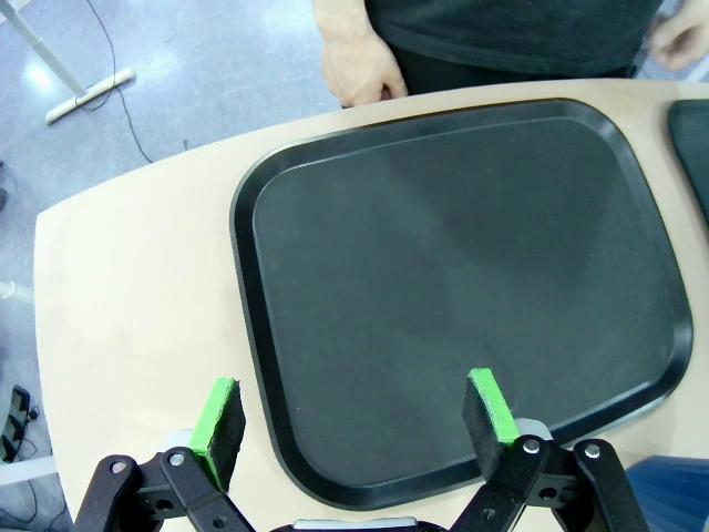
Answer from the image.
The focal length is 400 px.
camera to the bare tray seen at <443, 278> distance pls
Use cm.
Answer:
27.4
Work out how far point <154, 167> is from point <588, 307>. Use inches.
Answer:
14.5
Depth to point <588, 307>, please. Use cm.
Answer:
26.6
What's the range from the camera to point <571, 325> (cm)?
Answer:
26.3
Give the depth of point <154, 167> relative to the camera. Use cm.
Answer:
30.5
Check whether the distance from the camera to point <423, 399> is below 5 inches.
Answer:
no
